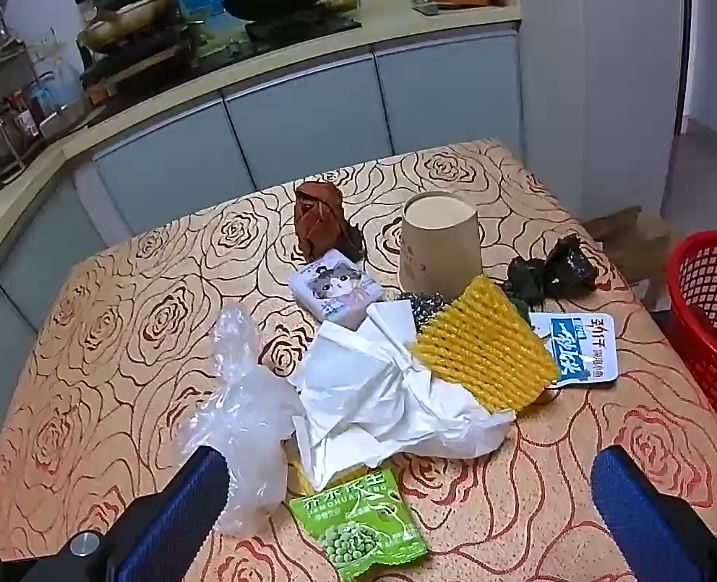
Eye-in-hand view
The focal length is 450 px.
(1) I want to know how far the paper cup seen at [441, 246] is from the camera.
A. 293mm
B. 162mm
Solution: A.
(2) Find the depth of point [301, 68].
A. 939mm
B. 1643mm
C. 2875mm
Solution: A.
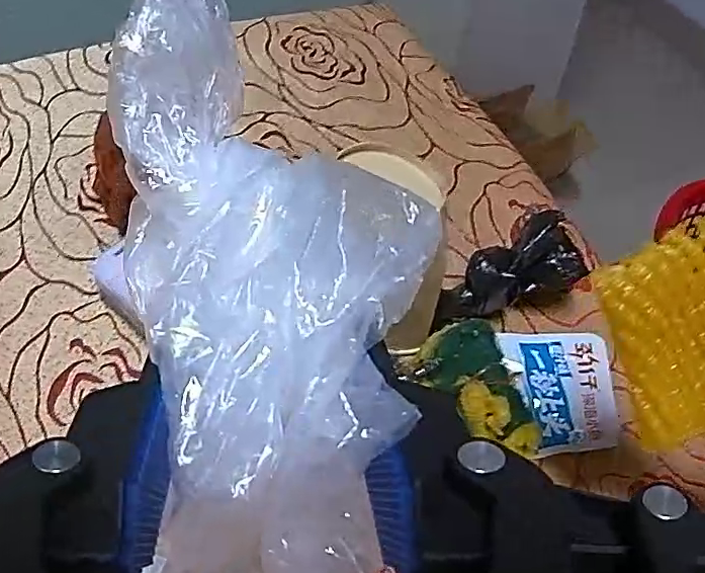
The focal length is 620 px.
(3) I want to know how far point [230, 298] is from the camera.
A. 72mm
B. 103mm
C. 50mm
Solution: B.
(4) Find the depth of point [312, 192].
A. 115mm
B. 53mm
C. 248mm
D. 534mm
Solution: A.
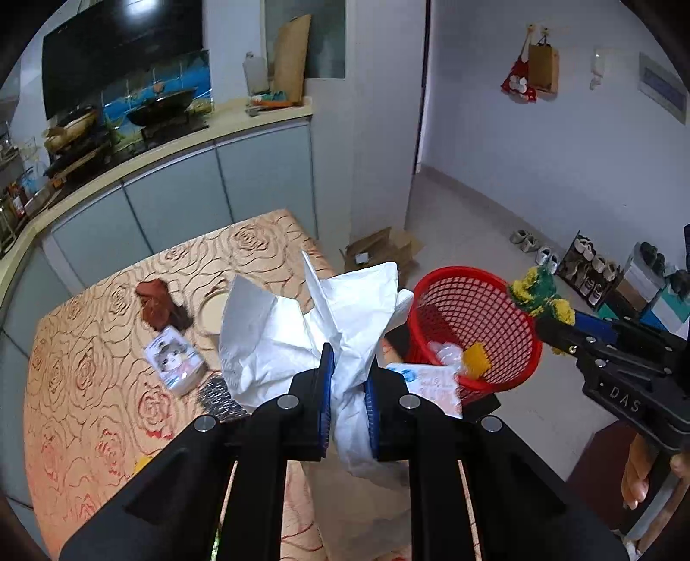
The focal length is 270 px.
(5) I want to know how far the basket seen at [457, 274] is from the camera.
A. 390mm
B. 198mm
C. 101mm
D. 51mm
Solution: A.
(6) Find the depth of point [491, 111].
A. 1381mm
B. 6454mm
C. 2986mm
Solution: A.
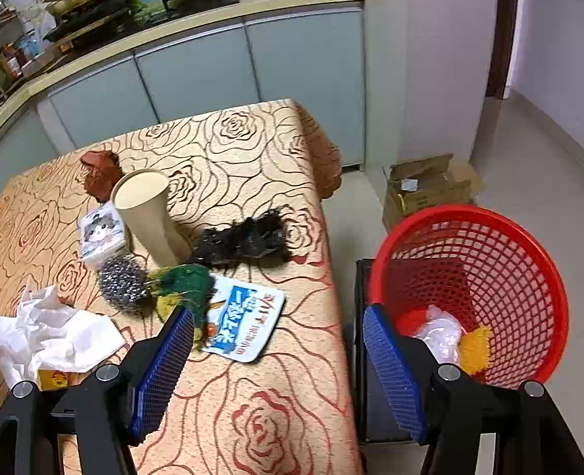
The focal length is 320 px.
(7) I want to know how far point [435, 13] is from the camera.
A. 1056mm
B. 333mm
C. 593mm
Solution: C.
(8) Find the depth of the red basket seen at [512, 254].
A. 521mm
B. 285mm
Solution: B.
